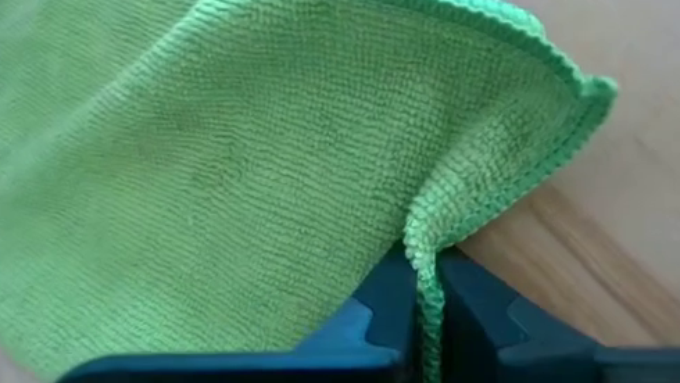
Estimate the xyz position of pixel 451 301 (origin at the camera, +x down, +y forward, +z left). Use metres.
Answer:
(0.019, 0.077, -0.020)

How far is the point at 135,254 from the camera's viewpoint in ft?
0.453

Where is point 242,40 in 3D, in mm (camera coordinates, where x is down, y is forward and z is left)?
(-39, 117, 25)

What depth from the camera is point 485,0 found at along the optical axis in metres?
0.095

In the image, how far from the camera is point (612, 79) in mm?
92

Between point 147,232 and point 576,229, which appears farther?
point 147,232

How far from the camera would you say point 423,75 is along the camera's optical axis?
10.4cm

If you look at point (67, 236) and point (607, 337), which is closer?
point (607, 337)

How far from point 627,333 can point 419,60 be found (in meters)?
0.074

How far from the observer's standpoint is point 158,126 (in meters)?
0.132

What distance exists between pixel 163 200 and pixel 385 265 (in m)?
0.077

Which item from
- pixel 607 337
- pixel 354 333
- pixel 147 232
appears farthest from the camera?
pixel 147 232

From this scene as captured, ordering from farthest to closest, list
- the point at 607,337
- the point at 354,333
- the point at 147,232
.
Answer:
the point at 147,232, the point at 607,337, the point at 354,333

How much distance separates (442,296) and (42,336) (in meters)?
0.132

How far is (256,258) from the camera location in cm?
12.1

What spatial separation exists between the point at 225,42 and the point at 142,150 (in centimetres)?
4.3

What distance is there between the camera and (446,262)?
0.290ft

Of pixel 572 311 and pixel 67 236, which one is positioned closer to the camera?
pixel 572 311

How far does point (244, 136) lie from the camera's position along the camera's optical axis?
0.408 ft

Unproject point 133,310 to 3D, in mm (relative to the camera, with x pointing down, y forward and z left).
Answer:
(34, 136, 59)

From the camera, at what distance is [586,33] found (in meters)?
0.095

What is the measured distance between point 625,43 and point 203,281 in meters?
0.120

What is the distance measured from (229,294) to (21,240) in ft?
0.271
